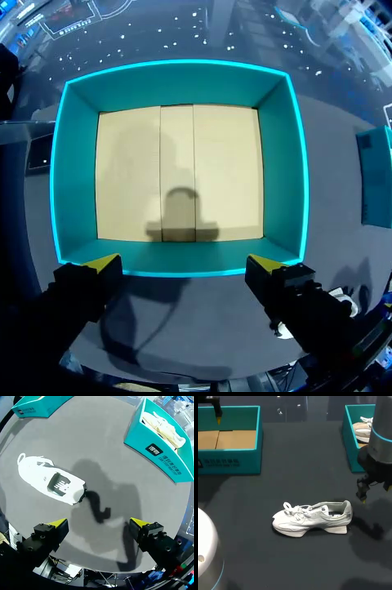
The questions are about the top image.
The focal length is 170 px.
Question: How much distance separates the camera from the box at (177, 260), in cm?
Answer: 24.0

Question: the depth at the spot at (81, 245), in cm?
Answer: 25.6

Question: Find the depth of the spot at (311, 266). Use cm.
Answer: 36.1

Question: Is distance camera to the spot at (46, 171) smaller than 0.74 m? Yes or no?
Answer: yes

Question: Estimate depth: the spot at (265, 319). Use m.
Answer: 0.356

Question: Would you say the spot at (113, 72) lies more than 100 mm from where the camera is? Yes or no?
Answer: yes

